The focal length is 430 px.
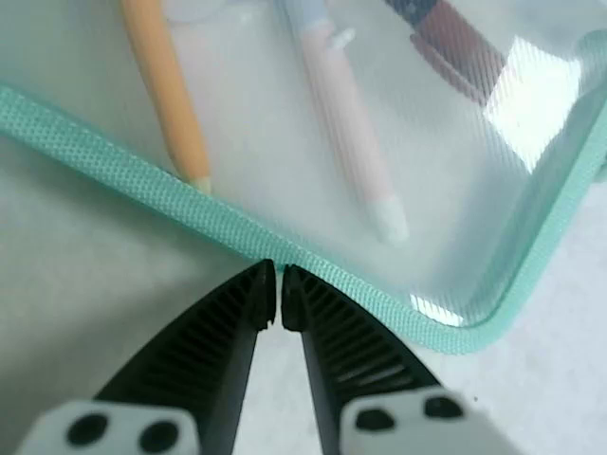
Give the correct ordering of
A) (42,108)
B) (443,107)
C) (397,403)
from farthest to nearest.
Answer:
(443,107)
(42,108)
(397,403)

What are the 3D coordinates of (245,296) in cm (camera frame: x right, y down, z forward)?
(-1.8, 1.9, 11.8)

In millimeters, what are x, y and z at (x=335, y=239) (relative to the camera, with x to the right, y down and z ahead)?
(9, 5, 170)

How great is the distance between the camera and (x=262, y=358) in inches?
6.19

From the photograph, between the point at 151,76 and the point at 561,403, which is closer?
the point at 151,76

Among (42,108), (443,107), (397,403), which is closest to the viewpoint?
(397,403)

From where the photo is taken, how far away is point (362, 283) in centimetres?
16.3

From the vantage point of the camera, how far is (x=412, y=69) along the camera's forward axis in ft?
0.580

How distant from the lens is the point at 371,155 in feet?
0.562

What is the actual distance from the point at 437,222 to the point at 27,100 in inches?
6.08

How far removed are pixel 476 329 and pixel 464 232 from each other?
4.1 centimetres

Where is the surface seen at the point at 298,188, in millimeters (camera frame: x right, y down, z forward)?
(-5, -15, 166)

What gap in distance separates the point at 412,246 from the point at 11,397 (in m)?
0.152

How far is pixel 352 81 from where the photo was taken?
0.553 feet

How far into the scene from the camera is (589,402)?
19.8cm

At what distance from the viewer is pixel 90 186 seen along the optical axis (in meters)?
0.143

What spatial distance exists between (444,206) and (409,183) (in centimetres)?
1.9

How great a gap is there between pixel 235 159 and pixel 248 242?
0.105 feet

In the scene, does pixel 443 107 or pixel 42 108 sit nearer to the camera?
pixel 42 108

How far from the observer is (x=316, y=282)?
0.125 meters

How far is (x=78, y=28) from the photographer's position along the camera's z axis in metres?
0.142

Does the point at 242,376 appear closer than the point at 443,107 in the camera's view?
Yes
